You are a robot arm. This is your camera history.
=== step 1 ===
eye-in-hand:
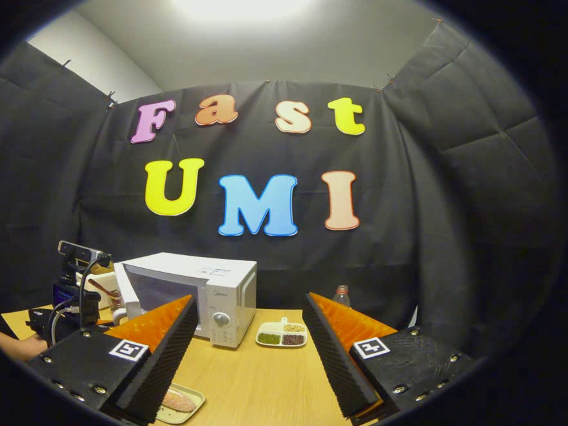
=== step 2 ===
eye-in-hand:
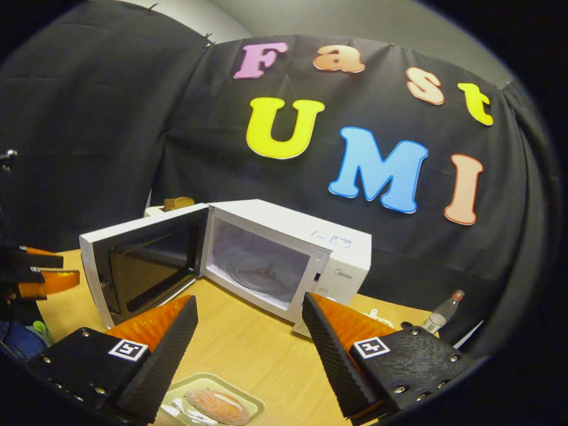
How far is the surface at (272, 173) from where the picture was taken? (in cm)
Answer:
82.9 centimeters
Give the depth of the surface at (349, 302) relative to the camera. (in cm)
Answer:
34.4 centimeters
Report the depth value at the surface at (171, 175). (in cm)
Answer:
95.9 centimeters
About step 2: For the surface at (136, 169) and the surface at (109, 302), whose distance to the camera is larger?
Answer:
the surface at (136, 169)
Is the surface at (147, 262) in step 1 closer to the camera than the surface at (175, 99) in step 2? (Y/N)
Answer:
Y
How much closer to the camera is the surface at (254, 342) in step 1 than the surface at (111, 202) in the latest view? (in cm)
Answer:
40.1 centimeters
